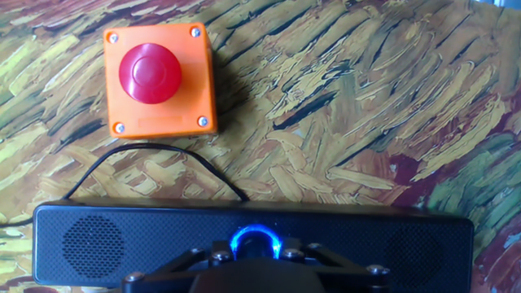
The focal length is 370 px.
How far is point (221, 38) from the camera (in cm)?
32.7
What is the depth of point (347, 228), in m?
0.268
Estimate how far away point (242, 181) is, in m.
0.322
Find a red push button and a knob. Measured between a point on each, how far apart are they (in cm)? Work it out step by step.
Red push button: pixel (159, 77), depth ≈ 23.8 cm
Knob: pixel (256, 242), depth ≈ 26.2 cm
Difference in the image plane ≈ 12.9 cm
Depth difference = 26.2 - 23.8 = 2.4 cm
Distance = √(difference in the image plane² + depth difference²) = √(12.9² + 2.4²) = 13.1 cm
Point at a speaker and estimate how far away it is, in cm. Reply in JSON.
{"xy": [98, 239], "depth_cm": 26.5}
